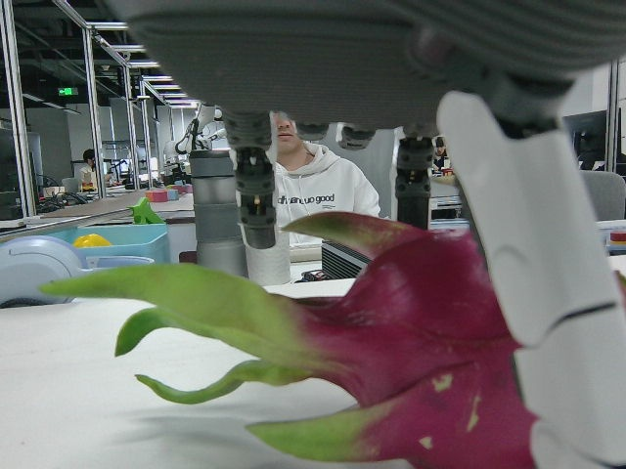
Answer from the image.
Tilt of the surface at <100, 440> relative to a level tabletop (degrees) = 0
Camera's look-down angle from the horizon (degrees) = 9
